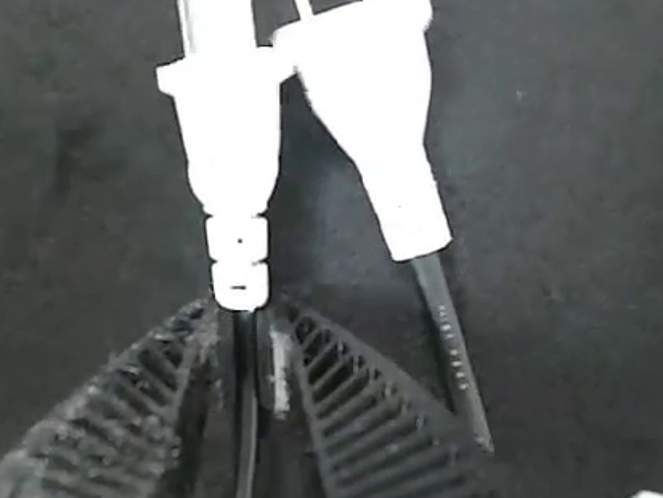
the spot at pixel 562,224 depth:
12.6 cm.
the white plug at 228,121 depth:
10.8 cm.
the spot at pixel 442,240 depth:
12.4 cm.
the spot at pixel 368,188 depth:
12.1 cm.
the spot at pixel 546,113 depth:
12.4 cm.
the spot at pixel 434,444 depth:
9.7 cm.
